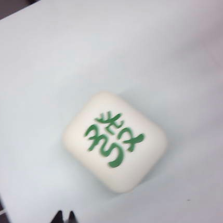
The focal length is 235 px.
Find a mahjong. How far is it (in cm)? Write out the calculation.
Position in the image: (114, 141)
Endpoints: (81, 110), (148, 171)
Span in pixels = sqrt((148 - 81)^2 + (171 - 110)^2) = 91 px
Actual span ≈ 9.6 cm
Depth = focal length * actual span / span in pixels = 235 * 9.6 / 91 = 24.8 cm
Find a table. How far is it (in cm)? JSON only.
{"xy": [47, 62], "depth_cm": 34.5}
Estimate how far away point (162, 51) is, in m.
0.318
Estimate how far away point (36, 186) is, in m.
0.308
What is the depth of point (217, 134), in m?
0.283
